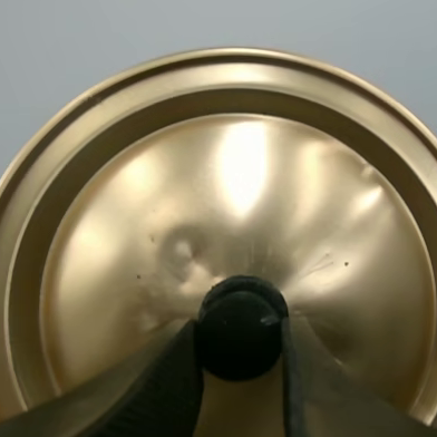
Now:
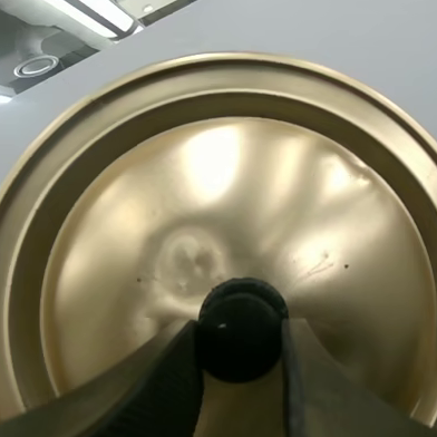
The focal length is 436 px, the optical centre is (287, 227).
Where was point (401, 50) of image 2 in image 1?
out of view
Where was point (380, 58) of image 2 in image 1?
out of view
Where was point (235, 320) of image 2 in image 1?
moved
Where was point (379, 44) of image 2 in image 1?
out of view
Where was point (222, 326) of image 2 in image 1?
moved
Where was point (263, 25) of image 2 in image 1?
out of view
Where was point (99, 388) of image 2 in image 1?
on the gripper
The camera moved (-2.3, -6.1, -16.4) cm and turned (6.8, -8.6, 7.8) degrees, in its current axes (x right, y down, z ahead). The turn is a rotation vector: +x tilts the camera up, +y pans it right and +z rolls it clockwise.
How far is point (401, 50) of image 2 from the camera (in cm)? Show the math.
Same point in image 1: out of view, so can't triangulate
Depth ≈ 40.9 cm
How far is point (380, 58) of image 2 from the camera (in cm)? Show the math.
Same point in image 1: out of view, so can't triangulate
Depth ≈ 41.0 cm
